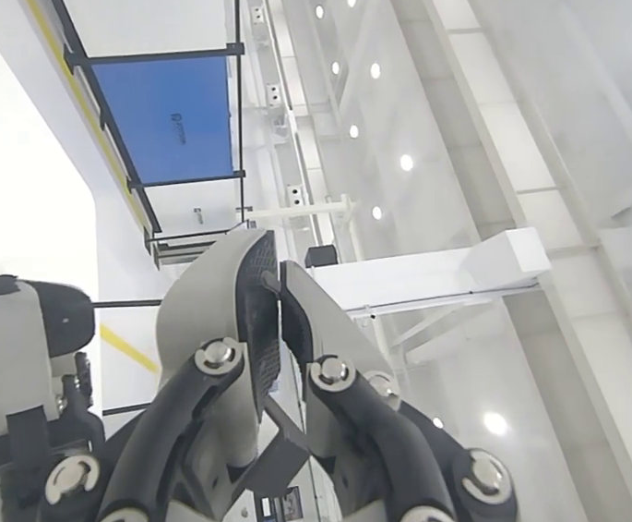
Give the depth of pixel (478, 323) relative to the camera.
Roughly 3.84 metres.
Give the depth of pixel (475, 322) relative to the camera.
Roughly 3.87 metres.
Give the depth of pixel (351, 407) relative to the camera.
Roughly 0.08 metres.
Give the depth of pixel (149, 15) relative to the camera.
Roughly 1.76 metres.
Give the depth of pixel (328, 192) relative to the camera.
Roughly 4.87 metres.
